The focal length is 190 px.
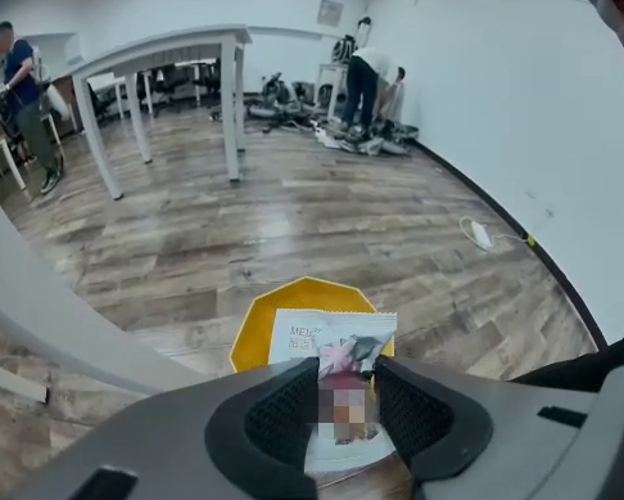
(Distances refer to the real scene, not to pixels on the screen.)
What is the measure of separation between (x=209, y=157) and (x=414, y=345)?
5.446 ft

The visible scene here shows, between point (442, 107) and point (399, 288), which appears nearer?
point (399, 288)

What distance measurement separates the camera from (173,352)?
1.535ft

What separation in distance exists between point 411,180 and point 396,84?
208.3cm

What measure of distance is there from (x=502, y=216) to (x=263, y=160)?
6.798ft

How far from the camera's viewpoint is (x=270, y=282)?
660mm

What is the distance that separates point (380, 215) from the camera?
3.280ft

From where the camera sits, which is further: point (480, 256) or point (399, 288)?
point (480, 256)

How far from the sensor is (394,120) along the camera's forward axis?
2.54 metres

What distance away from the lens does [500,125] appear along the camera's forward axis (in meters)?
1.12

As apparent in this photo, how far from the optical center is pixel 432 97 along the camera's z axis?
1802mm

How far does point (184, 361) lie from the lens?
1.495 ft

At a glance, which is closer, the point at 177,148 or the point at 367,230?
the point at 367,230

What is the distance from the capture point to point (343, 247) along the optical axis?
0.81m

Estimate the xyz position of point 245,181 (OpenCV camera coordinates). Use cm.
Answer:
(-38.8, -39.3, 110.3)

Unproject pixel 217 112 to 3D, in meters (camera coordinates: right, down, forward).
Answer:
(-1.239, -1.728, 2.149)

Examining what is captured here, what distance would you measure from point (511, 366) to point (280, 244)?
3.505 ft
